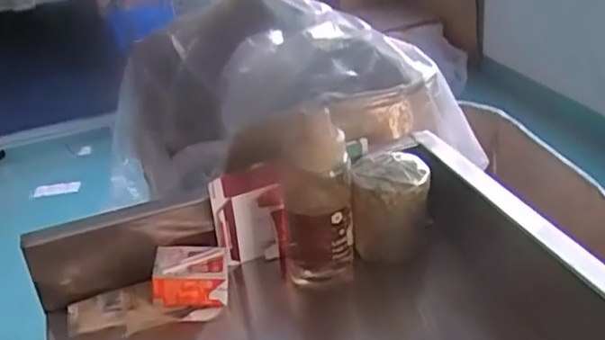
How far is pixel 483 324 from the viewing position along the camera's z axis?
2.138ft

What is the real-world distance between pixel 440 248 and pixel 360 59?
1.150ft

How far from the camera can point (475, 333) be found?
2.150 ft

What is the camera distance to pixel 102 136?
2.73 m

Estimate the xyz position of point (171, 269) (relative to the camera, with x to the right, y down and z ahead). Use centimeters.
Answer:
(-15.2, 11.5, 74.1)

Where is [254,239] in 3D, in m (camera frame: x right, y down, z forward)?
(-0.061, 0.089, 0.816)

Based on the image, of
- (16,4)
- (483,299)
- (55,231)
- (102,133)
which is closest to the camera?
(483,299)

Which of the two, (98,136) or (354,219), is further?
(98,136)

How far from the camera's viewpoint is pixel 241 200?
0.78m

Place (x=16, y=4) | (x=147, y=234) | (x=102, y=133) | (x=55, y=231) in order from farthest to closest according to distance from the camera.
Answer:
(x=102, y=133), (x=16, y=4), (x=147, y=234), (x=55, y=231)

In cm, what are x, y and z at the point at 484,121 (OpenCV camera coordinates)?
(45.7, -12.1, 160.4)

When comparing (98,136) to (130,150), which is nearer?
(130,150)

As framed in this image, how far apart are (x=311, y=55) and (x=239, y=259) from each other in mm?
362

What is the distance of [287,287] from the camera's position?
0.78 m

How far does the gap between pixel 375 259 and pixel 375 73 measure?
29.4 centimetres

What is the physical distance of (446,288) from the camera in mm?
711

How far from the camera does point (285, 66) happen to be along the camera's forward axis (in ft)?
3.40

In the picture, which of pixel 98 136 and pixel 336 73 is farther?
pixel 98 136

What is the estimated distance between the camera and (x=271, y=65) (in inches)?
40.72

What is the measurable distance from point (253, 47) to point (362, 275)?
0.45 metres

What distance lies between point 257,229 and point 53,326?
0.905ft

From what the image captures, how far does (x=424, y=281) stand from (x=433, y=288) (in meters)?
0.01

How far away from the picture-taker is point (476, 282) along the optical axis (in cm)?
68.3
